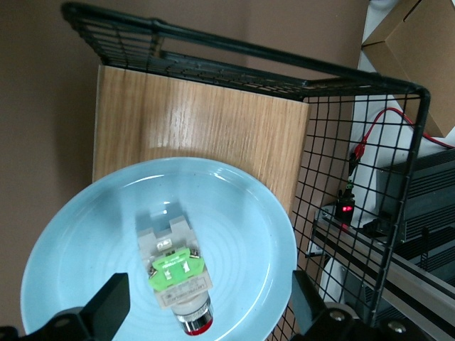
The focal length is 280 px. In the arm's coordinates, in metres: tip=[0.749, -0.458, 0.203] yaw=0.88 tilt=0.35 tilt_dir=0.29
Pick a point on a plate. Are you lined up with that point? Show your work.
Plate: at (239, 222)
Going straight down, the gripper lands at: (205, 261)
Error right in the image ≈ 0.032 m
Error up in the image ≈ 0.011 m
Image right, in the arm's axes = (cos(yaw), sin(yaw)) = (cos(0.88), sin(0.88)) = (0.637, 0.771)
Image up, in the arm's axes = (-sin(yaw), cos(yaw)) = (-0.771, 0.637)
Move = error right × image right + error up × image up = 0.032 × (0.637, 0.771) + 0.011 × (-0.771, 0.637) = (0.012, 0.032) m
Target = tip + move = (0.749, -0.458) + (0.012, 0.032) = (0.761, -0.426) m
Length of the move = √(0.012² + 0.032²) = 0.034 m
Lined up (within 0.02 m)? 0.034 ≥ 0.02, so no
